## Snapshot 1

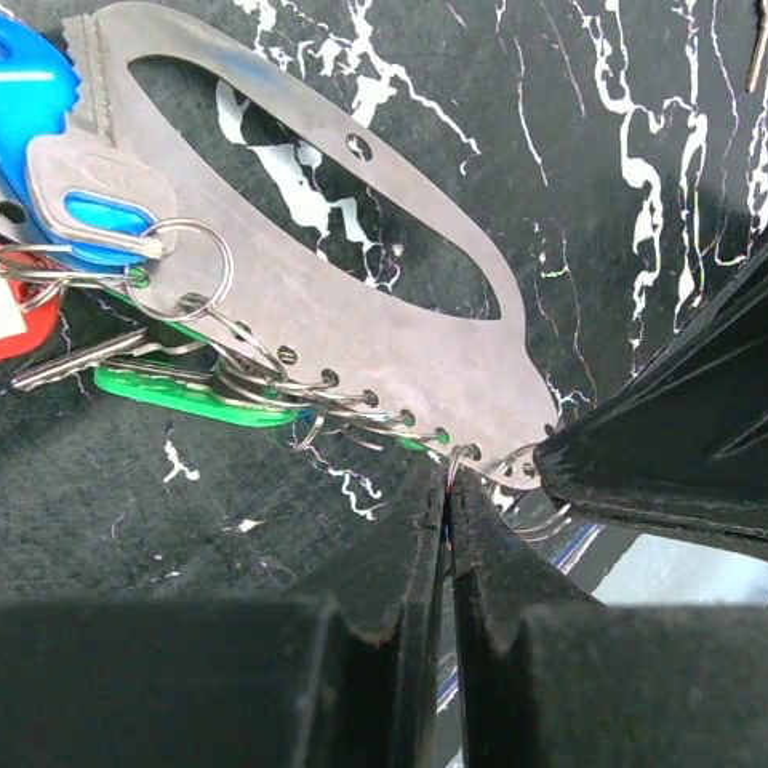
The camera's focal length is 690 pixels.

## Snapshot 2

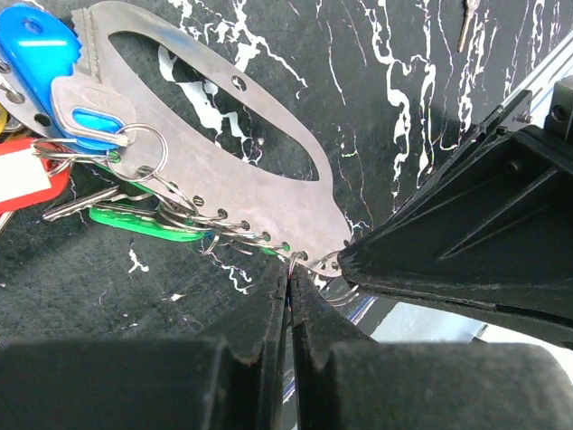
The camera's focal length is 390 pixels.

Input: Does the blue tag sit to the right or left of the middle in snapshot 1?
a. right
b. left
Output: b
